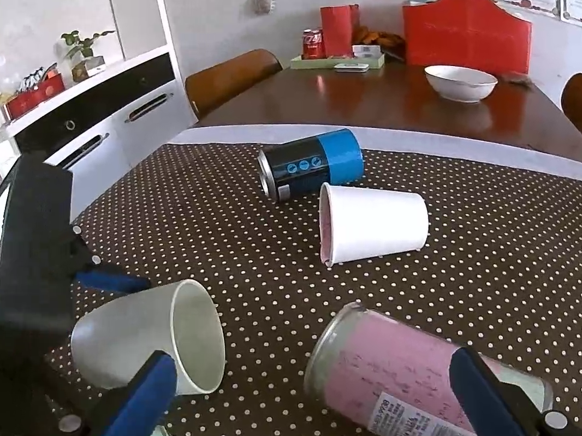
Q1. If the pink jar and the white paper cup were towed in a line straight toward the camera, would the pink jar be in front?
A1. yes

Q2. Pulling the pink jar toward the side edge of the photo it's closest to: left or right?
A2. right

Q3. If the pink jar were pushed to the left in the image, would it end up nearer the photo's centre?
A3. yes

